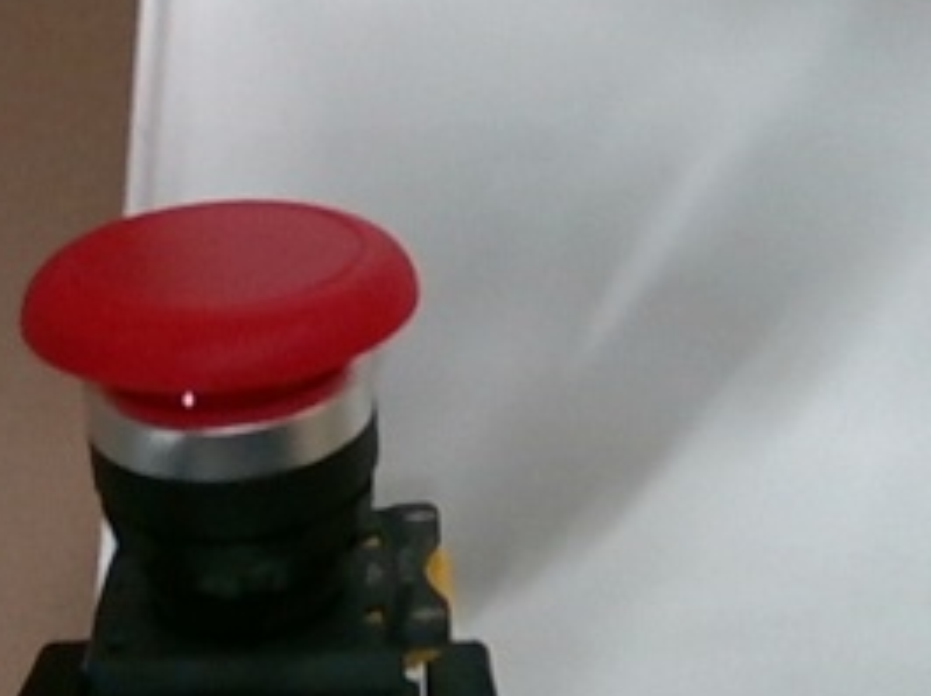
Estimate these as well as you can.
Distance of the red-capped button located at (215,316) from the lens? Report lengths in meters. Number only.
0.126

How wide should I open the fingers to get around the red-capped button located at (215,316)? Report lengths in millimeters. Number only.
38

